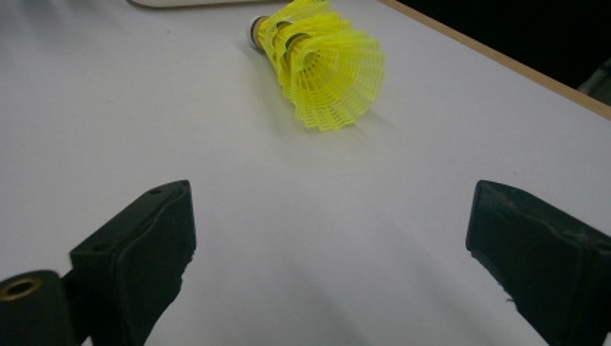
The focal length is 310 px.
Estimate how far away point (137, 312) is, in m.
0.064
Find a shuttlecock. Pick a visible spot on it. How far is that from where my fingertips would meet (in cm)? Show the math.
Where the fingertips would meet: pixel (329, 191), depth ~ 11.2 cm
Shuttlecock: pixel (324, 61), depth ~ 22.3 cm
Forward = object depth - fingertip depth = 22.3 - 11.2 = 11.1 cm
Right of the fingertips ~ 0.5 cm
Down from the fingertips ~ -8.6 cm
Straight-line distance = sqrt(forward**2 + right**2 + down**2) = sqrt(11.1**2 + 0.5**2 + (-8.6)**2) = 14.1 cm
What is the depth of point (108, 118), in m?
0.188
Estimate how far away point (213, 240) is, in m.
0.144
